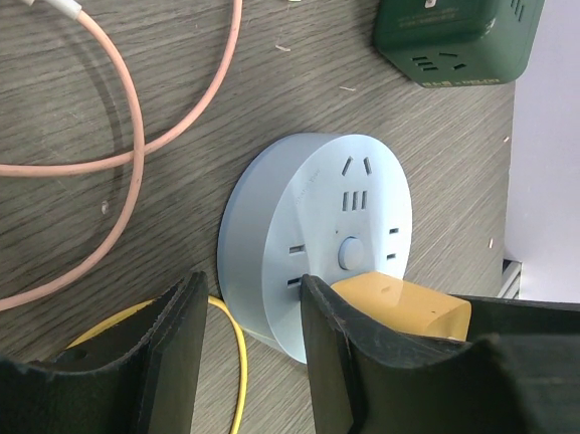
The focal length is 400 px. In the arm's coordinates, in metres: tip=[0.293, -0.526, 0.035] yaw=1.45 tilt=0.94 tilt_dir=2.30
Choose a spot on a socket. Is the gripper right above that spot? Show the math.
Socket: at (324, 232)
Going straight down, the gripper lands at: (250, 282)
Error right in the image ≈ 0.027 m
Error up in the image ≈ 0.017 m
Image right, in the arm's axes = (cos(yaw), sin(yaw)) = (cos(1.45), sin(1.45)) = (0.121, 0.993)
Image up, in the arm's axes = (-sin(yaw), cos(yaw)) = (-0.993, 0.121)
Move = error right × image right + error up × image up = 0.027 × (0.121, 0.993) + 0.017 × (-0.993, 0.121) = (-0.014, 0.029) m
New position = tip + move = (0.293, -0.526) + (-0.014, 0.029) = (0.279, -0.497) m
Distance to move = √((-0.014)² + 0.029²) = 0.032 m
Lined up (within 0.02 m)? 0.032 ≥ 0.02, so no
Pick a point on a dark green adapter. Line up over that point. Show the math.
Dark green adapter: at (460, 31)
Going straight down, the gripper lands at: (250, 282)
Error right in the image ≈ 0.091 m
Error up in the image ≈ 0.098 m
Image right, in the arm's axes = (cos(yaw), sin(yaw)) = (cos(1.45), sin(1.45)) = (0.121, 0.993)
Image up, in the arm's axes = (-sin(yaw), cos(yaw)) = (-0.993, 0.121)
Move = error right × image right + error up × image up = 0.091 × (0.121, 0.993) + 0.098 × (-0.993, 0.121) = (-0.086, 0.102) m
New position = tip + move = (0.293, -0.526) + (-0.086, 0.102) = (0.207, -0.424) m
Distance to move = √((-0.086)² + 0.102²) = 0.133 m
Already lined up (within 0.02 m)? 0.133 ≥ 0.02, so no
